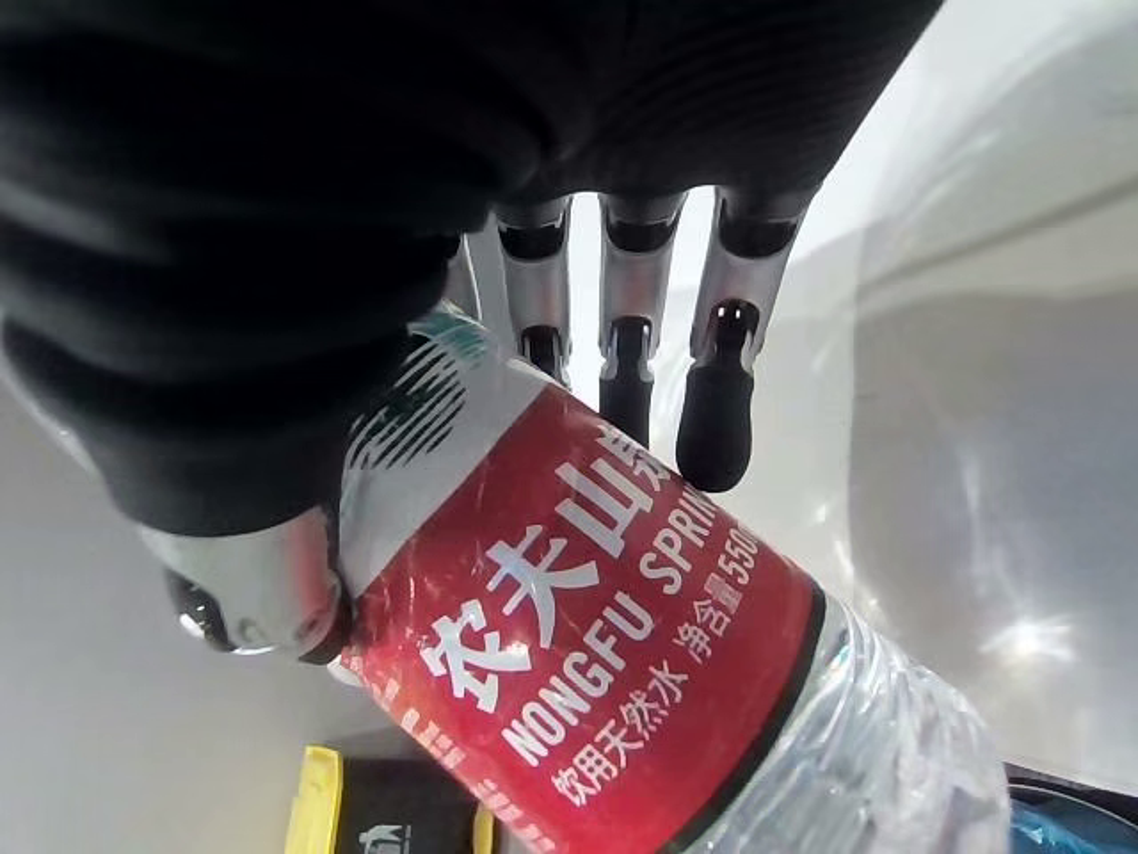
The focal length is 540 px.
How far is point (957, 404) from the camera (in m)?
0.175
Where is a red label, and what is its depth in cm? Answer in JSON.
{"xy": [582, 636], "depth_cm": 8.3}
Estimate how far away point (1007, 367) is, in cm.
16.1
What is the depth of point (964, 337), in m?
0.167
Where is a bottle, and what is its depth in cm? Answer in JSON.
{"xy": [637, 684], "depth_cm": 8.1}
